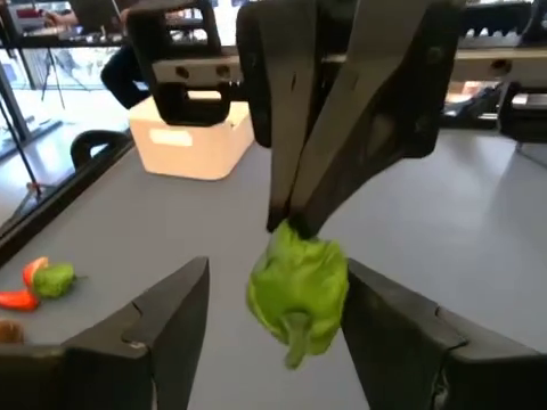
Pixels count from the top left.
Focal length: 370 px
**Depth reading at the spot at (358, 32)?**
0.111m

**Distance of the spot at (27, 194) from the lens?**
1.988m

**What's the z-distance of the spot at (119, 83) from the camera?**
2.239m

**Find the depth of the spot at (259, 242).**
0.370m

